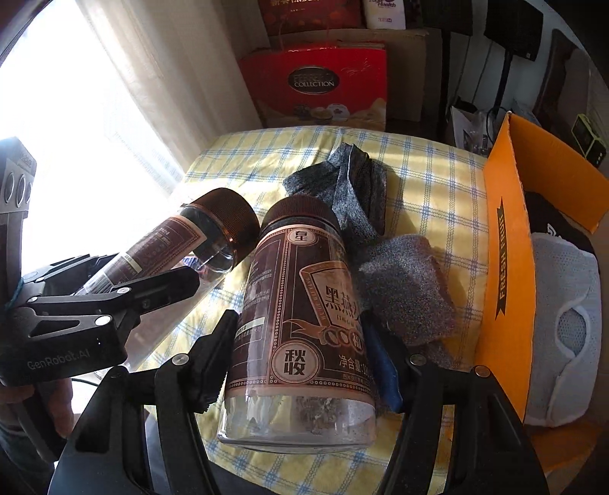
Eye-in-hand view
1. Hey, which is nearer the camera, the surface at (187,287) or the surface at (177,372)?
The surface at (177,372).
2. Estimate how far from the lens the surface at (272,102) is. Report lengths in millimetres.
~498 millimetres.
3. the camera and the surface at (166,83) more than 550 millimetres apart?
No.
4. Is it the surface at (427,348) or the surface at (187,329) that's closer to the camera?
The surface at (427,348).
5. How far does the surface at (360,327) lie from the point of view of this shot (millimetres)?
~93 millimetres.
